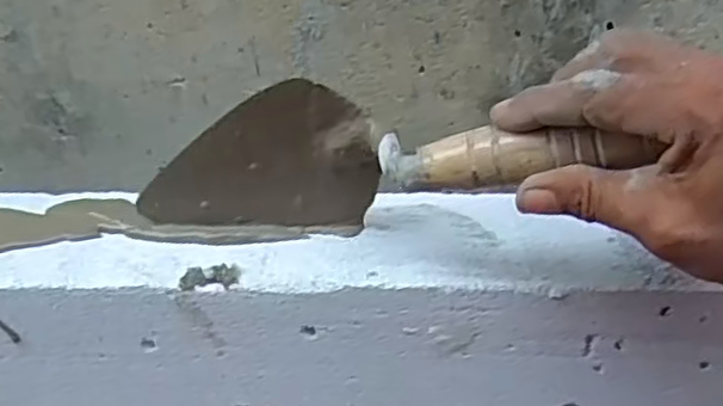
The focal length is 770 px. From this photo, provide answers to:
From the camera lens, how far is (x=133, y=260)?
413 mm

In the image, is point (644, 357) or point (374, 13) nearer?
point (644, 357)

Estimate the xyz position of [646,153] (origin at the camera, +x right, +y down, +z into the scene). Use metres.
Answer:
(0.119, -0.021, 0.321)

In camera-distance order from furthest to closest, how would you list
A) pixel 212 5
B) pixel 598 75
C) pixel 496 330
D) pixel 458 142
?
pixel 212 5 > pixel 496 330 > pixel 458 142 > pixel 598 75

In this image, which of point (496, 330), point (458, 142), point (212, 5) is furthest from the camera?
point (212, 5)

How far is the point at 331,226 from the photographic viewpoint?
1.442ft

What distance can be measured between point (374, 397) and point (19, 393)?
200mm

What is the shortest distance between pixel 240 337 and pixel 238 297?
26 mm

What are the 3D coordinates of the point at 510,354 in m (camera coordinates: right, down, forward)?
(0.079, 0.081, 0.411)

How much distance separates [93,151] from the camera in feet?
2.191

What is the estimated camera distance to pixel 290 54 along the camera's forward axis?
0.621m

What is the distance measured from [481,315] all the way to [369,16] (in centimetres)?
29.6

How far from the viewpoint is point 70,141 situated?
2.175ft

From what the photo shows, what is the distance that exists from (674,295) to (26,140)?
53.3cm

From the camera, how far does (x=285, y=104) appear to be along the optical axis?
15.68 inches

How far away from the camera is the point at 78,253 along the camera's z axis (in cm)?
42.2

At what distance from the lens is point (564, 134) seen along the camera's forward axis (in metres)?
0.330

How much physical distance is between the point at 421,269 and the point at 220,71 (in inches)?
12.04

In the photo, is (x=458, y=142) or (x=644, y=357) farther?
(x=644, y=357)

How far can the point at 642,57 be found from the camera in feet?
1.022

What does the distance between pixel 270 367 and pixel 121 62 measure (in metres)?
0.325

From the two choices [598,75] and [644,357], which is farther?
[644,357]

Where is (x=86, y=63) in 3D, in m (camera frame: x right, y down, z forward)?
(-0.224, -0.113, 0.627)
